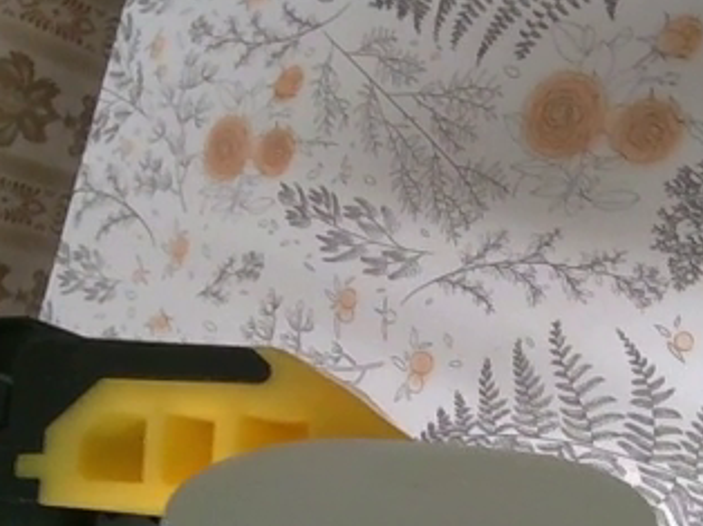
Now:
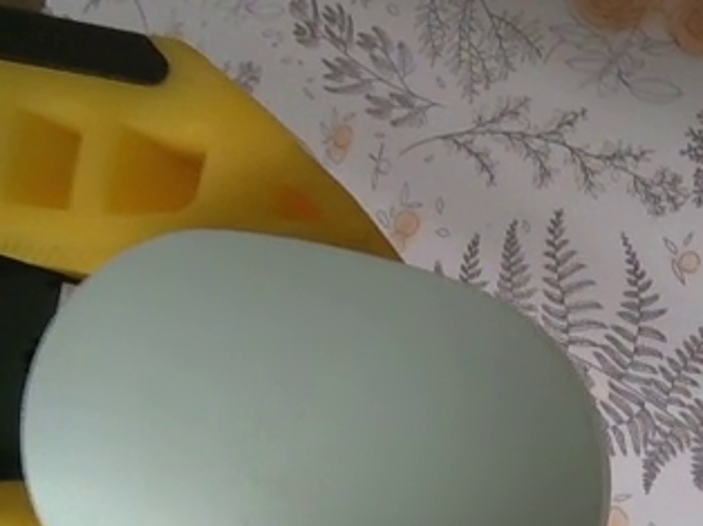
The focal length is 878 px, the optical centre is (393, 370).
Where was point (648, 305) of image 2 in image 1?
[656, 388]
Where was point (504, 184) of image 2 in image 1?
[502, 309]
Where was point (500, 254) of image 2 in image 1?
[512, 371]
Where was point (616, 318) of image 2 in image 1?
[631, 407]
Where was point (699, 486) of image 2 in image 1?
out of view
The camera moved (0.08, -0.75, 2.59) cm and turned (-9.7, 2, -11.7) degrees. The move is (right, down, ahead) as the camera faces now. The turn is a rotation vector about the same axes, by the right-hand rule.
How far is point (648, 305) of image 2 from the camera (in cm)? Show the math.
Same point in image 1: (656, 388)
Lens distortion: small
Corrected for the turn = (656, 388) rotated by (9.7, -2, 11.7) degrees = (631, 290)
Disparity in x = 631 − 648 = -17 px
Pixels from centre = 631 − 393 = 238 px
Depth = (focal length × move right − pixels from centre × move ahead) / disparity = (878 × 0.08 − 238 × 2.59) / (-17) = (70.24 − 616.42) / (-17) = -546.18 / (-17) = 32.1 cm
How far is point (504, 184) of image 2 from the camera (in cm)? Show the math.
Same point in image 1: (502, 309)
Lens distortion: small
Corrected for the turn = (502, 309) rotated by (9.7, -2, 11.7) degrees = (499, 179)
Disparity in x = 499 − 504 = -5 px, too small to triangulate
Estimated depth ≈ 36.3 cm
